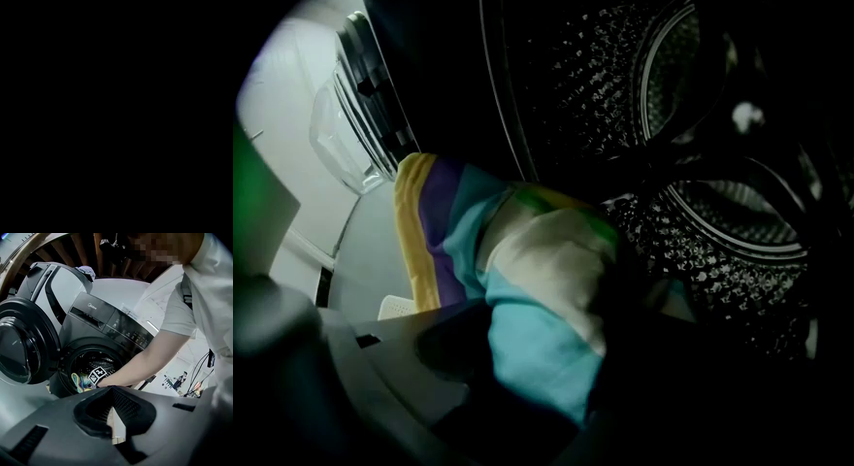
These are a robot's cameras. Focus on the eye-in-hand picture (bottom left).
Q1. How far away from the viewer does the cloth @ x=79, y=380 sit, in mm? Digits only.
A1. 385

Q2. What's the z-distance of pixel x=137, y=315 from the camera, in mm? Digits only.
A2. 446

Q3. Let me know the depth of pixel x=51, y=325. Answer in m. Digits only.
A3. 0.207

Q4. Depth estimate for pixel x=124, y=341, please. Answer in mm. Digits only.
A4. 338

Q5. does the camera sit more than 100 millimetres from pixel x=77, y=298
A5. yes

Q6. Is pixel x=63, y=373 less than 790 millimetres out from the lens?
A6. yes

